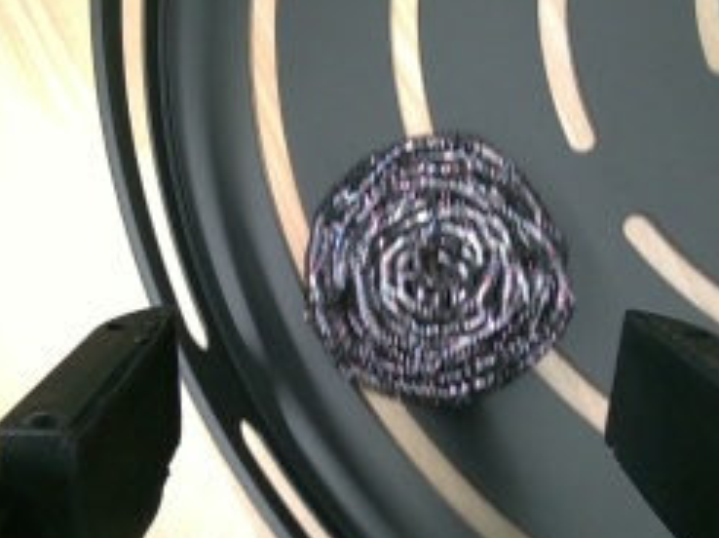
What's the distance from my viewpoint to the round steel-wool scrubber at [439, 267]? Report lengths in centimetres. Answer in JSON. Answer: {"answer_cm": 13.0}
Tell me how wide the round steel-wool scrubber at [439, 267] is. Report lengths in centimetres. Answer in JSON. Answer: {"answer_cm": 5.4}
